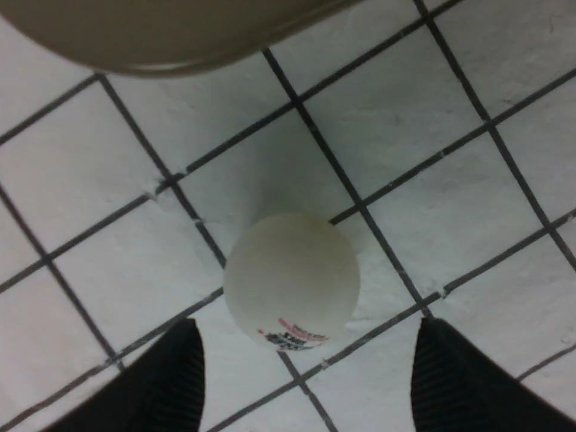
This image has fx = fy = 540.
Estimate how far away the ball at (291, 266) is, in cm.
15.5
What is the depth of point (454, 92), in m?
0.177
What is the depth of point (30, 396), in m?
0.186
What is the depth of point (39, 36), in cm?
9.3
